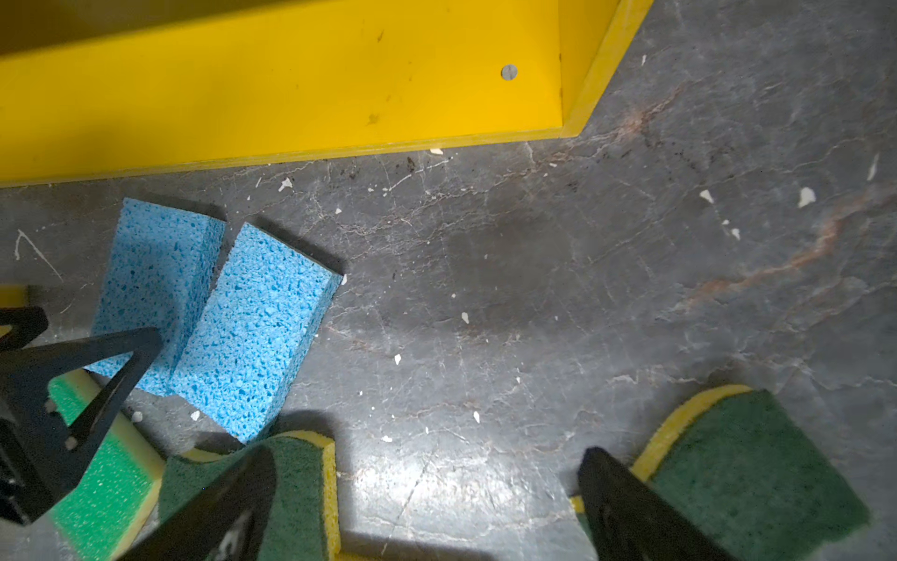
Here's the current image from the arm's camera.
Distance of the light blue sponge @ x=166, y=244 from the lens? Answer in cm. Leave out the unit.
22.5

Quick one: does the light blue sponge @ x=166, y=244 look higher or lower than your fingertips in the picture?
higher

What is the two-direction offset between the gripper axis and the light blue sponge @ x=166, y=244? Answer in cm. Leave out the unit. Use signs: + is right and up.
-18.5, 0.8

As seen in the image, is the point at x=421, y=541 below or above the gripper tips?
below

